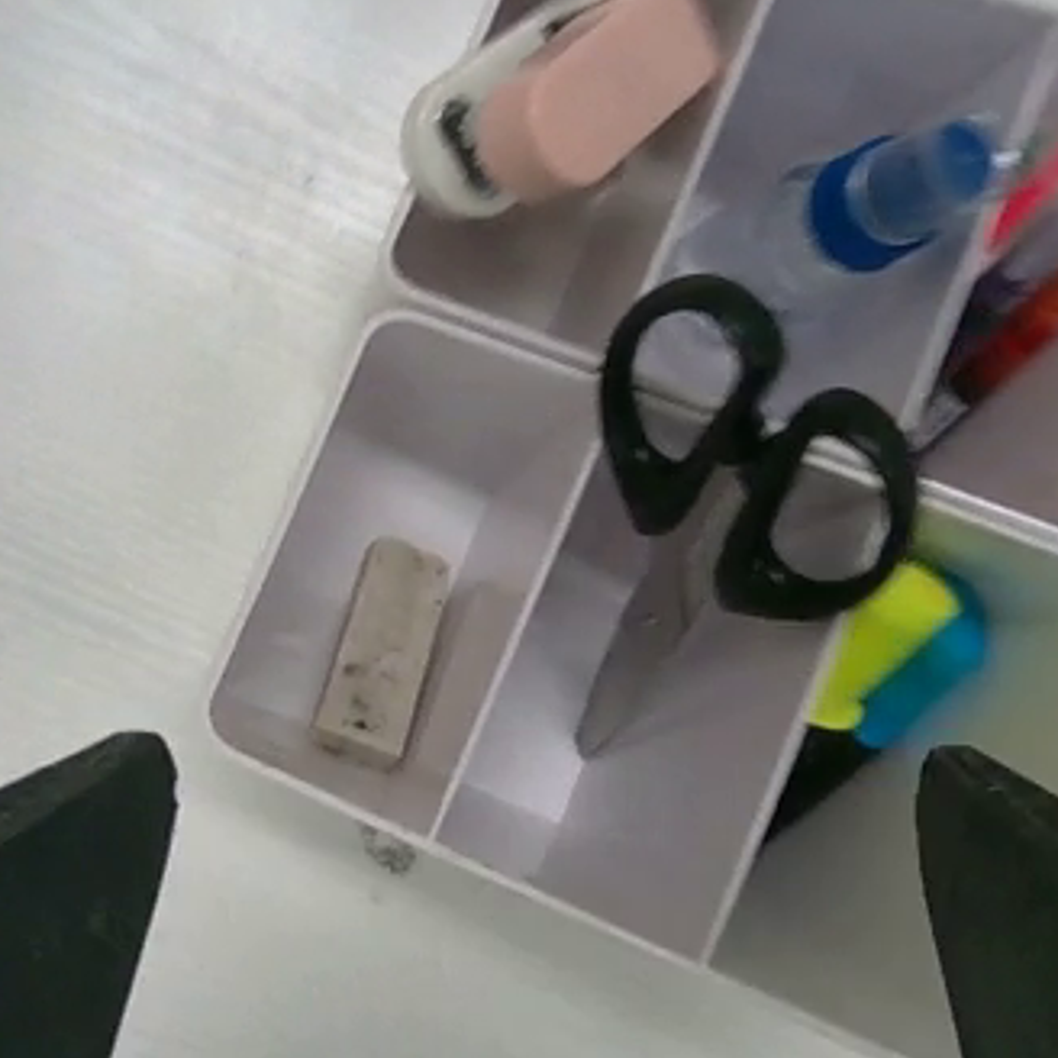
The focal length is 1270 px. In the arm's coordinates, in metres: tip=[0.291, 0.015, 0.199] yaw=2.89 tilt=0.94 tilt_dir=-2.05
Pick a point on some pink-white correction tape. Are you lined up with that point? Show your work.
Pink-white correction tape: pixel (556, 75)
Spot straight below the gripper: (377, 705)
Gap right in the image ≈ 0.021 m
Gap up in the image ≈ 0.113 m
Image right, in the arm's axes = (cos(yaw), sin(yaw)) = (cos(2.89), sin(2.89)) = (-0.969, 0.249)
Image up, in the arm's axes = (-sin(yaw), cos(yaw)) = (-0.249, -0.969)
Move = gap right · image right + gap up · image up = 0.021 · (-0.969, 0.249) + 0.113 · (-0.249, -0.969) = (-0.048, -0.104) m
New position = tip + move = (0.291, 0.015) + (-0.048, -0.104) = (0.243, -0.089) m
Distance to move = √((-0.048)² + (-0.104)²) = 0.115 m
Lined up (within 0.02 m)? 0.115 ≥ 0.02, so no
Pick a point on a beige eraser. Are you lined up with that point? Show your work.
Beige eraser: pixel (382, 656)
Spot straight below the gripper: (377, 705)
Gap right in the image ≈ 0.002 m
Gap up in the image ≈ 0.011 m
Image right, in the arm's axes = (cos(yaw), sin(yaw)) = (cos(2.89), sin(2.89)) = (-0.969, 0.249)
Image up, in the arm's axes = (-sin(yaw), cos(yaw)) = (-0.249, -0.969)
Move = gap right · image right + gap up · image up = 0.002 · (-0.969, 0.249) + 0.011 · (-0.249, -0.969) = (-0.005, -0.010) m
New position = tip + move = (0.291, 0.015) + (-0.005, -0.010) = (0.286, 0.005) m
Distance to move = √((-0.005)² + (-0.010)²) = 0.011 m
Lined up (within 0.02 m)? 0.011 < 0.02, so yes
